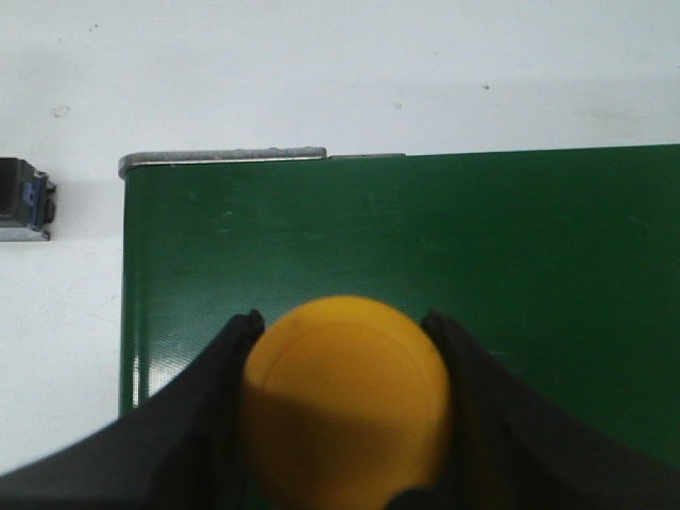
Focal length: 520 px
Where along the depth axis is the surface at <597, 157>, counting from the camera? Measure in centimetres. Number only.
22.2
What's the length of the vector from the surface at <597, 157> to the yellow button at pixel <346, 409>? Measure in centimetres. Number only.
17.7
At what distance from the camera does the surface at <376, 379> appear? Measure in centimetres. Number only.
9.9
Report the depth value at the yellow button at pixel <346, 409>. Measure in centimetres. Number only.
9.7
Relative to the surface at <326, 337>, how far back does the surface at <571, 293> sit? Measure in centimetres. Number only.
10.3
Can you see whether the surface at <185, 460> or the surface at <155, 295> is farther from the camera?
surface at <155, 295>
Estimate the camera's range to the surface at <514, 444>. Measure in centimetres. Number only.
7.4
What's the as-the-crow-flies distance from the surface at <155, 295> to the surface at <376, 379>? Measure in centimetres. Number only.
11.6
